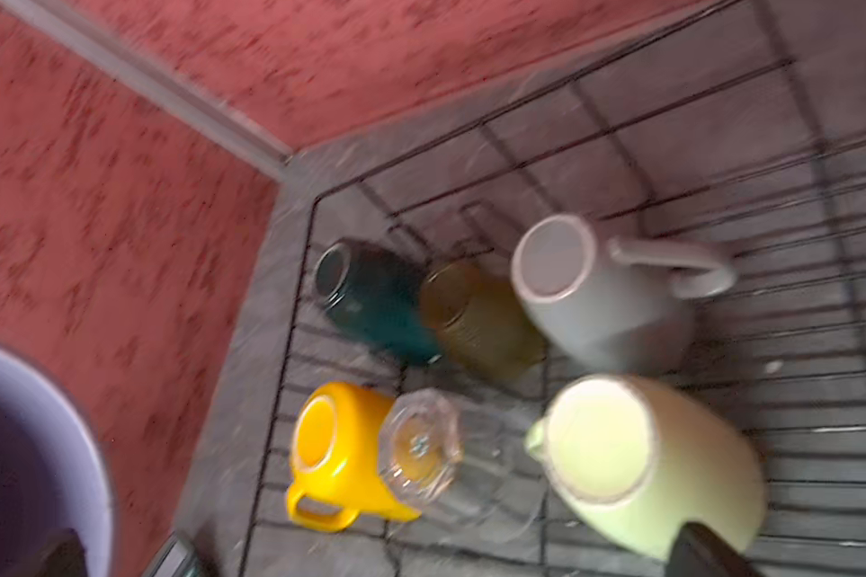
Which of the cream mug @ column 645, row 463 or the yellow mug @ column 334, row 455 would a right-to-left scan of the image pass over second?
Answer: the yellow mug
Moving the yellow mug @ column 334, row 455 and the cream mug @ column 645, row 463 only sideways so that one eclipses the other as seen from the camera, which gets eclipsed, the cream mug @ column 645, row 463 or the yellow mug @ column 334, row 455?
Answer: the yellow mug
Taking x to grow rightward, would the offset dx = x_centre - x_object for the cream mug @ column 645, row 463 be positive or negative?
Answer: negative
